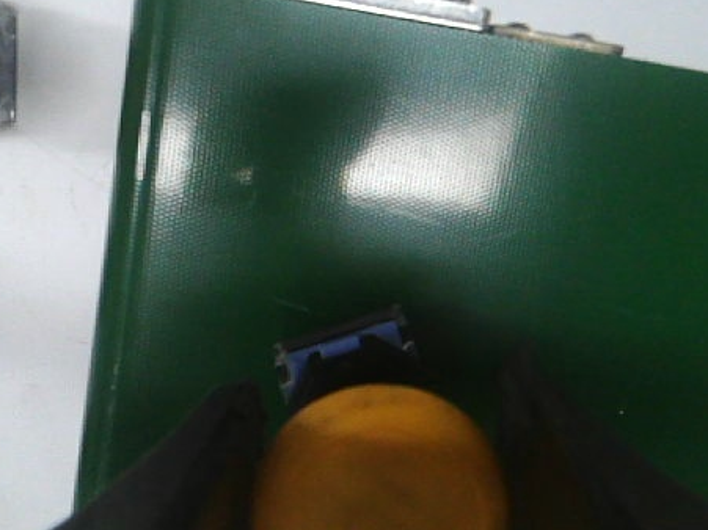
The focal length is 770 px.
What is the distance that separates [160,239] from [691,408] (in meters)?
0.134

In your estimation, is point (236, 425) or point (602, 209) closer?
point (236, 425)

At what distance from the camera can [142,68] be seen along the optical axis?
172mm

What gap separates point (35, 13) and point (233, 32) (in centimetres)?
9.5

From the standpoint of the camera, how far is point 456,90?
17.5 centimetres

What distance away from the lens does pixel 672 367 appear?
187mm

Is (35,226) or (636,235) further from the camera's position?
(35,226)

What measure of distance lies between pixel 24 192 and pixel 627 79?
176 mm

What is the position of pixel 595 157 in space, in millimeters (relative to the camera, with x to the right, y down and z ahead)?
(57, -25, 179)

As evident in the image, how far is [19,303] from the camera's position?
0.798 ft

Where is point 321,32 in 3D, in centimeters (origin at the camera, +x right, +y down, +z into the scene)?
(-0.7, -5.2, 17.1)

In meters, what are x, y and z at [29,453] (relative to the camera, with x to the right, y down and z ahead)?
(-0.103, 0.060, 0.250)

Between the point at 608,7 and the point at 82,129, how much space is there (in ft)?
0.550

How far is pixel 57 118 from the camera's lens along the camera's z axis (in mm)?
237

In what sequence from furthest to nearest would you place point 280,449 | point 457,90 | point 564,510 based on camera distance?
point 457,90, point 280,449, point 564,510

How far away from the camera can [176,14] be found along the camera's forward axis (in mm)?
169

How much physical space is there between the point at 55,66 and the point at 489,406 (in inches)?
6.36

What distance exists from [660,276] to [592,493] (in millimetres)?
110

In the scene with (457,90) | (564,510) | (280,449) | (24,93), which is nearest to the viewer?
(564,510)

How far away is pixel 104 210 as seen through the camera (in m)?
0.241

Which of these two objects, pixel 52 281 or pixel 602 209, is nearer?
pixel 602 209

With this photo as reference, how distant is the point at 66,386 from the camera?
0.248 m

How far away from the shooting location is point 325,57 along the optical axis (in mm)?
172
